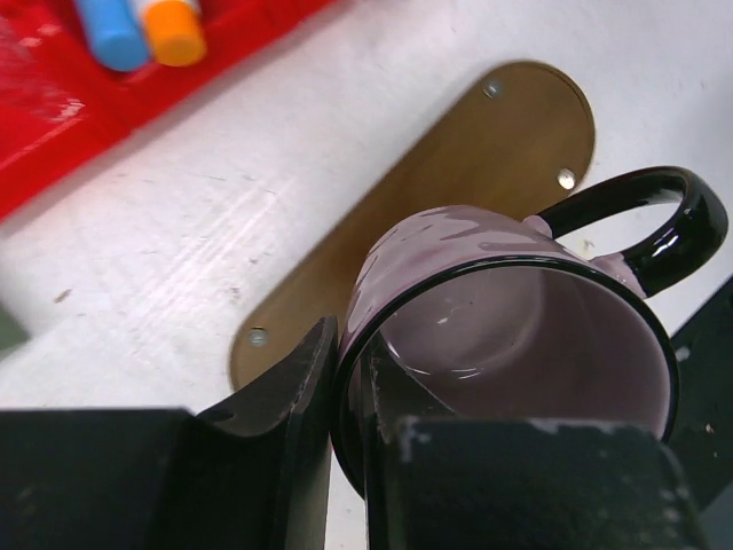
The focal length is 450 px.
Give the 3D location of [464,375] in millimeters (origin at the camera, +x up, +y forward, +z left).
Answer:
(-38, 181, -40)

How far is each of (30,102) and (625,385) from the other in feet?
1.036

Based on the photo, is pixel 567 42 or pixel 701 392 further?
pixel 701 392

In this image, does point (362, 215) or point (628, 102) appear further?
point (628, 102)

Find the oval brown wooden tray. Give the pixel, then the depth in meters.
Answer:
(458, 173), 0.293 meters

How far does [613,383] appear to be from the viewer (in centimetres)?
13.3

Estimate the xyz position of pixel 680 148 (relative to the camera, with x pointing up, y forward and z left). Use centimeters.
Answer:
(10.0, 33.8, -24.1)

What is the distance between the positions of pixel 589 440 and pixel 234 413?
0.057 m

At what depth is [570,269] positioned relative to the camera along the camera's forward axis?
0.339 feet

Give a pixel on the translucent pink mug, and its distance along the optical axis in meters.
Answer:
(458, 258), 0.110 meters

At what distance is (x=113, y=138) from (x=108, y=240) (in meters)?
0.070

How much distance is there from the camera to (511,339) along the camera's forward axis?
0.179m

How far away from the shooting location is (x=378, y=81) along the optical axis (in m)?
0.307

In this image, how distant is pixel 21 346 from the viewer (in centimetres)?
29.6

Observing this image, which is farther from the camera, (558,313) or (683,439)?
(683,439)

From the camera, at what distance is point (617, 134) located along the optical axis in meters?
0.331

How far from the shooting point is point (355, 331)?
11.5 cm

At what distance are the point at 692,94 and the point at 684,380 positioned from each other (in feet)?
0.734

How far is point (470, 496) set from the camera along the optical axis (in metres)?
0.030
